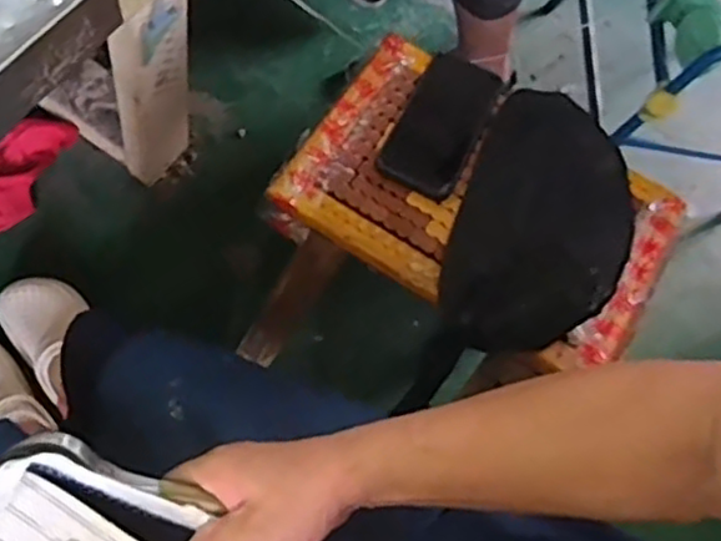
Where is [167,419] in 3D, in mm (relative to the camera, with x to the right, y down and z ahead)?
(-150, 115, 596)

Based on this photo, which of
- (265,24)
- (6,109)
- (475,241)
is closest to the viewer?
(6,109)

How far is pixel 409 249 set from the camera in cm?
74.5

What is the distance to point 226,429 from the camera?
1.917ft

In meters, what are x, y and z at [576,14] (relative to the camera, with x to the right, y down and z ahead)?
(0.396, -0.479, 1.479)

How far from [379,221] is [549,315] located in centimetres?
17.3

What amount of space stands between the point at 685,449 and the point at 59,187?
994 mm

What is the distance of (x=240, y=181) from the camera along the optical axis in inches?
50.25

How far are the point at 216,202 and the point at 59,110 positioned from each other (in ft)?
0.960

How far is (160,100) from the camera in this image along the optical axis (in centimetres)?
101.0

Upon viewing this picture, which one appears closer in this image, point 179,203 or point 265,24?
point 179,203

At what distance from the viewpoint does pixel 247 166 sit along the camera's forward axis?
1.279 meters

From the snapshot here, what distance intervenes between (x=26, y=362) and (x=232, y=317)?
1.157ft

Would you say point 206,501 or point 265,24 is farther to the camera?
point 265,24

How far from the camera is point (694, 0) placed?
3.711ft

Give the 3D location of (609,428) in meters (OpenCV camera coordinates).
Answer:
(0.132, 0.084, 0.453)

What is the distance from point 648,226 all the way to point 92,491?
1.929ft

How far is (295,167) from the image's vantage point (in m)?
0.760

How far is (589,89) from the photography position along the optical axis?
4.633ft

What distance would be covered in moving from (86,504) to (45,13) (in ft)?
1.032

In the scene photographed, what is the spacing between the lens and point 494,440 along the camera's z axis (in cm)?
46.8

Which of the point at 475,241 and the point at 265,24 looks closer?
the point at 475,241

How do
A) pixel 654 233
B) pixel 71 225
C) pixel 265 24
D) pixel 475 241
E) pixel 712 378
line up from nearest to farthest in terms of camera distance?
pixel 712 378, pixel 475 241, pixel 654 233, pixel 71 225, pixel 265 24
